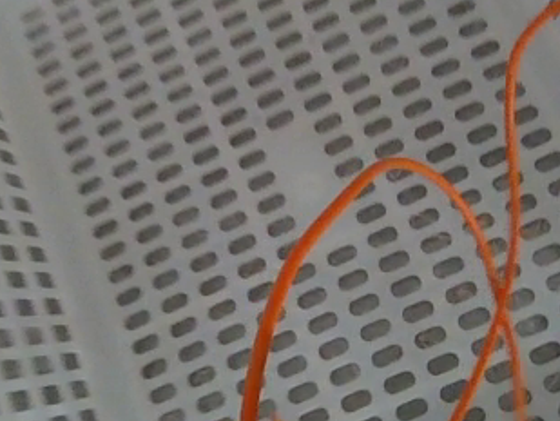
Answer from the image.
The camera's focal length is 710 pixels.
> What's the depth to the spot at (238, 405)? I need it in cm.
Roughly 25 cm from the viewpoint.
> Depth reading at the spot at (225, 256)? I need it in cm.
Depth: 26 cm.
> Find the distance between the spot at (419, 73) and the camera. I need it in cm.
26 cm.
> The spot at (107, 62) closer than 50 cm to the lens?
Yes
> How far does the camera sit from the spot at (397, 51)? I need it in cm.
Somewhere near 27 cm.
